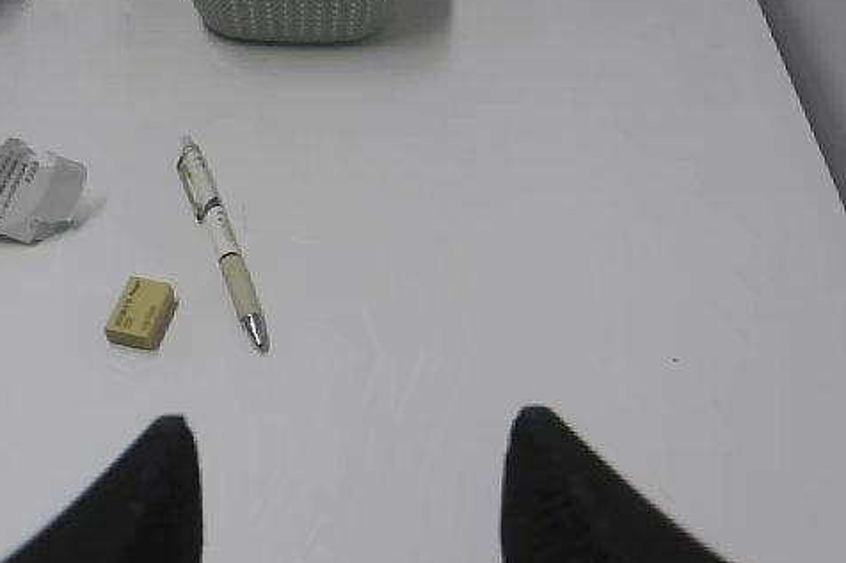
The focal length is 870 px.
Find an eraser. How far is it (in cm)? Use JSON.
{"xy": [143, 311], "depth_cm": 40.1}
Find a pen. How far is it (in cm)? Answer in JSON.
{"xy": [194, 173], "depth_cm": 46.2}
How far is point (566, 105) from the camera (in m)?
0.522
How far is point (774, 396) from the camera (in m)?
0.403
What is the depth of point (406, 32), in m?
0.559
